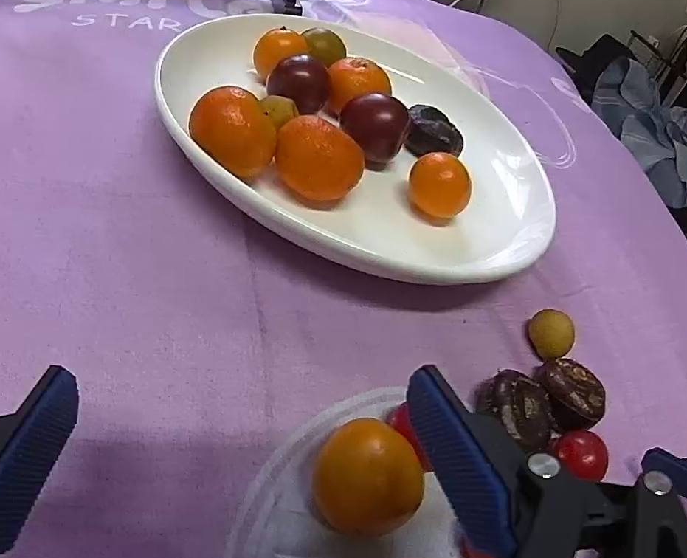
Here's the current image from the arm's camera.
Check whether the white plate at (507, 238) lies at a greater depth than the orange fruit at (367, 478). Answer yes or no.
yes
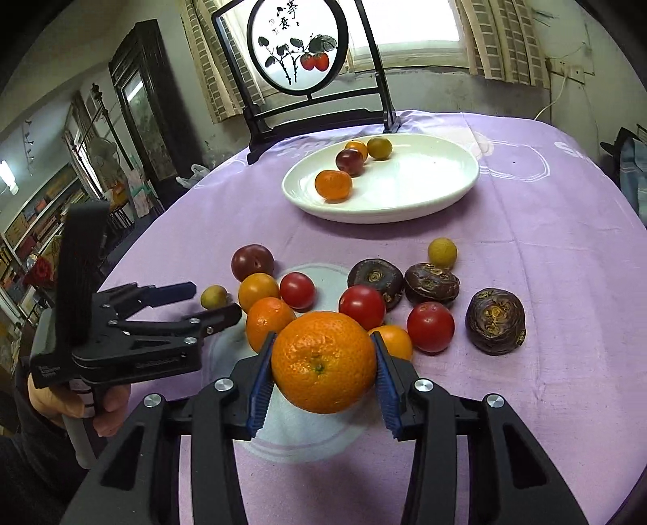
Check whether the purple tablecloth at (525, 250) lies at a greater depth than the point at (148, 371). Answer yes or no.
yes
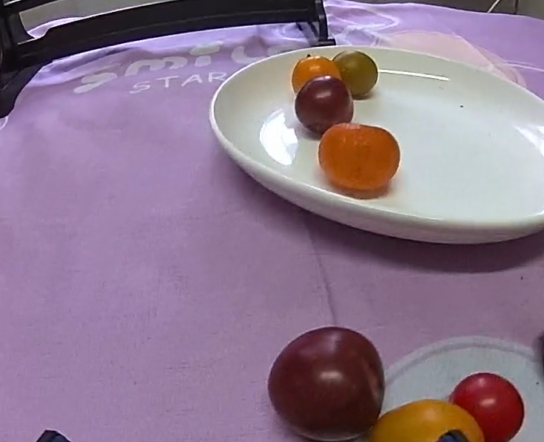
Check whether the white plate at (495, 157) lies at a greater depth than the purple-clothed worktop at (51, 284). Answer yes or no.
yes
